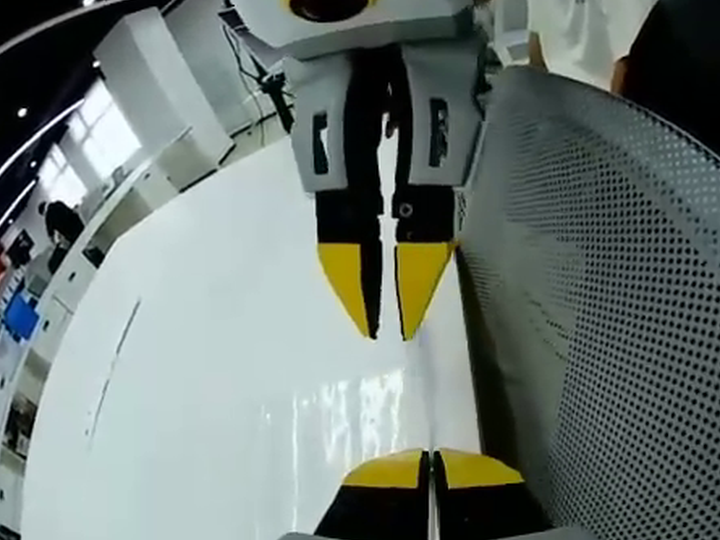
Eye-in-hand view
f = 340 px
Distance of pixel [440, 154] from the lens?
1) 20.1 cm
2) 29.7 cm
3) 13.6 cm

3

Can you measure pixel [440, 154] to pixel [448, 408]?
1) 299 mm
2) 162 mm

2

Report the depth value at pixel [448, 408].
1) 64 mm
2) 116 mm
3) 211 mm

3

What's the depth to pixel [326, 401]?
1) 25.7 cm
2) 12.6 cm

1

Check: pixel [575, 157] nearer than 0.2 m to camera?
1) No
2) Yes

2

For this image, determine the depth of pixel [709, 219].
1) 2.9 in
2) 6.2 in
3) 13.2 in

1

